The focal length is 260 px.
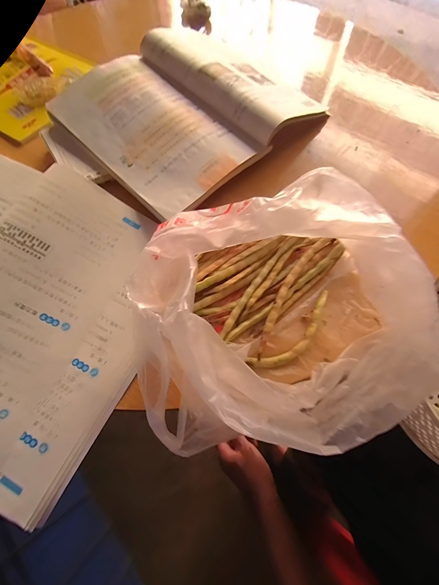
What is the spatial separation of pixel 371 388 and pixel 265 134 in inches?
12.23

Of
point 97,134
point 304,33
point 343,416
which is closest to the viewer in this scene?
point 343,416

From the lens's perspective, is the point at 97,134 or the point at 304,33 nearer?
the point at 97,134

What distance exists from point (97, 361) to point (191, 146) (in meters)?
0.27

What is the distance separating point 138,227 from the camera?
311mm

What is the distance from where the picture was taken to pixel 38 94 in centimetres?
41.6

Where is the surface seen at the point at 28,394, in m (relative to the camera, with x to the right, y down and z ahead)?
(-0.179, 0.096, 0.242)

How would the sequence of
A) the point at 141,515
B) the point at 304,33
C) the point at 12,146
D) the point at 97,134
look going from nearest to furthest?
the point at 97,134 → the point at 12,146 → the point at 304,33 → the point at 141,515

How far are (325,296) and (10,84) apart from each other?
2.007 ft

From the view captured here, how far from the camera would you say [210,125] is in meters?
0.34

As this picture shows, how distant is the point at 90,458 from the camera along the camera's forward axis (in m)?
0.67

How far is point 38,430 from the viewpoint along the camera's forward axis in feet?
0.77

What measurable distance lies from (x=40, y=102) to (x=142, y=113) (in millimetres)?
218

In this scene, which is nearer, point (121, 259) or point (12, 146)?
point (121, 259)

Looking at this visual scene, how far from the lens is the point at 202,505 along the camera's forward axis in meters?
0.78

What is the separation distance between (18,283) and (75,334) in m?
0.07

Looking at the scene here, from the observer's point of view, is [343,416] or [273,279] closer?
[343,416]

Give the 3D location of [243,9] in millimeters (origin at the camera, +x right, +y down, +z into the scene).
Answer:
(55, -654, 598)

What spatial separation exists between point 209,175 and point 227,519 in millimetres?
958

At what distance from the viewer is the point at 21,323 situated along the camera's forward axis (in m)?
0.26

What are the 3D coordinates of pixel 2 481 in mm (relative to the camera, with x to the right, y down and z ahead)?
(-184, 160, 220)

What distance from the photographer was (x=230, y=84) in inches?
13.47

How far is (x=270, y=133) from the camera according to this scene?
326mm
